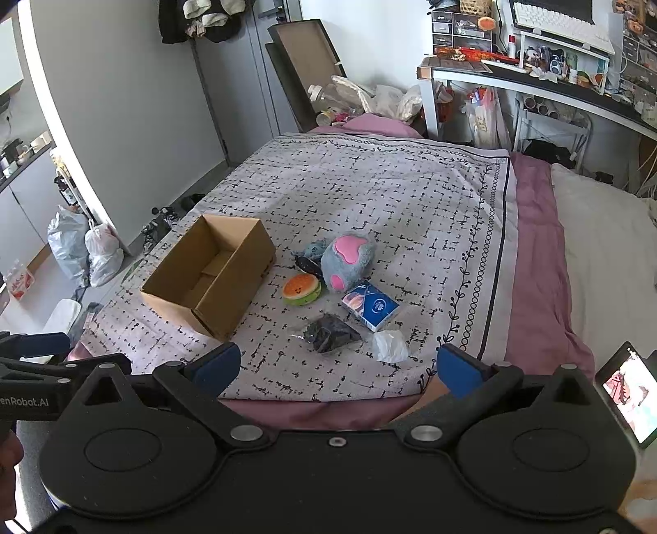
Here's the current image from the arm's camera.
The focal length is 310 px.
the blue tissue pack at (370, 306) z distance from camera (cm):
43.3
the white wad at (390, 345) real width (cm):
4.6
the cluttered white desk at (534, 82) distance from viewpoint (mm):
611
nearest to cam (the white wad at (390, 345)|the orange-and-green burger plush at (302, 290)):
white wad
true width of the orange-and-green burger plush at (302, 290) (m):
0.061
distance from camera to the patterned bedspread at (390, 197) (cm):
63.5
